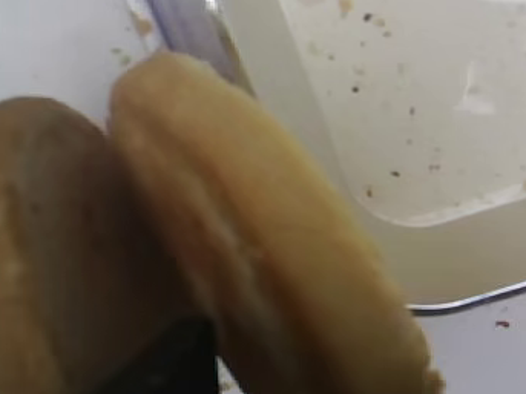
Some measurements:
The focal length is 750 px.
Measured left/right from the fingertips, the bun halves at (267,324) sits 1.6 cm to the left.
